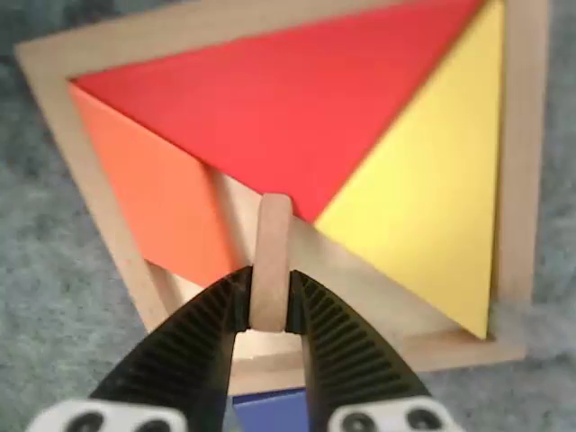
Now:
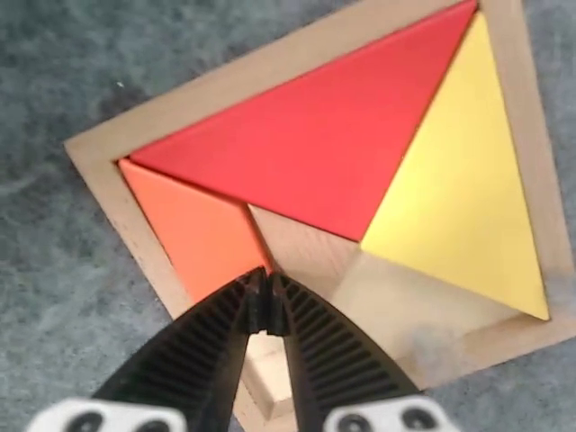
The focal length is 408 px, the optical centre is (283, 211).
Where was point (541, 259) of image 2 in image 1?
[499, 279]
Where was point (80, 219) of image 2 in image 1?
[29, 134]
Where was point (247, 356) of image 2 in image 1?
hidden
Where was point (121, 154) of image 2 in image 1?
[78, 73]
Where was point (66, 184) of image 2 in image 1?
[17, 92]
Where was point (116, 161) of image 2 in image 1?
[71, 80]
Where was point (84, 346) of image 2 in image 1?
[16, 267]
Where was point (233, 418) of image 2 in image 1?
hidden
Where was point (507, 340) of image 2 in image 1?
[445, 350]
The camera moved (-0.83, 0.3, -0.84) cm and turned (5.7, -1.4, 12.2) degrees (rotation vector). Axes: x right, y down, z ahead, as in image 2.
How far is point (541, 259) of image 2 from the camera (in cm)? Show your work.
Same point in image 1: (499, 279)
Lens distortion: small
Without the rotation = (499, 279) rotated by (-5.7, 1.4, -12.2) degrees = (530, 272)
Disparity in y = 272 - 259 = 13 px
Pixels from centre = 272 - 211 = 61 px
Depth = (focal length * move down - pixels from centre * move ahead) / disparity = (408 * 0.3 - 61 * (-0.84)) / 13 = (122.4 - (-51.24)) / 13 = 173.64 / 13 = 13.4 cm
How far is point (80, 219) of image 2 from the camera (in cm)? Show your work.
Same point in image 1: (29, 134)
Lens distortion: small
Without the rotation = (29, 134) rotated by (-5.7, 1.4, -12.2) degrees = (38, 229)
Disparity in x = 38 - 80 = -42 px
Pixels from centre = 38 - 283 = -245 px
Depth = (focal length * move right - pixels from centre * move ahead) / disparity = (408 * (-0.83) - (-245) * (-0.84)) / (-42) = (-338.64 - 205.8) / (-42) = -544.44 / (-42) = 13.0 cm
